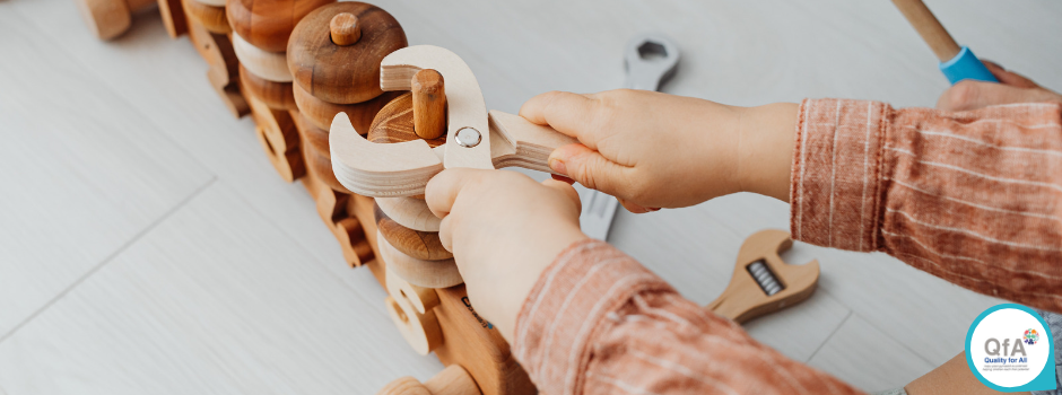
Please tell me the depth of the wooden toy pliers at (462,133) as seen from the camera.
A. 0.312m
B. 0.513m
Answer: A. 0.312m
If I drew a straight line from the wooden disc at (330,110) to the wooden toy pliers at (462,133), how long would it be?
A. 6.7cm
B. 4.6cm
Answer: A. 6.7cm
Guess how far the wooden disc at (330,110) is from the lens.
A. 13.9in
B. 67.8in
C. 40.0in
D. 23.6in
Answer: A. 13.9in
